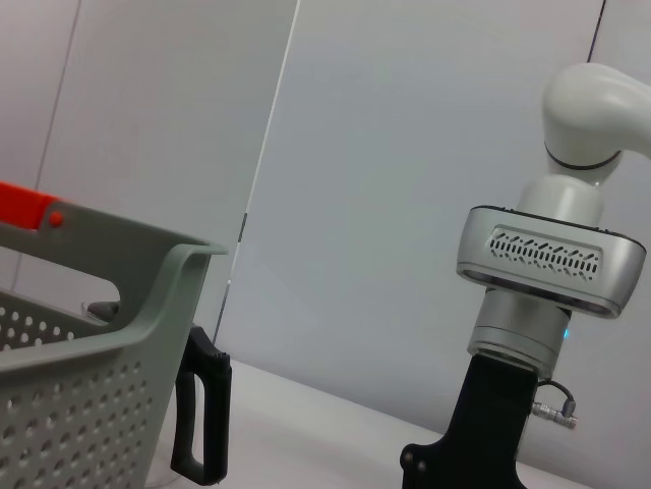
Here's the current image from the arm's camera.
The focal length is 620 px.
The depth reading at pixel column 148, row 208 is 674 millimetres.
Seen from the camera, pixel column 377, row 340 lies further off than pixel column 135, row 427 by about 553 millimetres.
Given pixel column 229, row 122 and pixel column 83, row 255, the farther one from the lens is pixel column 229, row 122.
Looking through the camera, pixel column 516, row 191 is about 789 millimetres away.
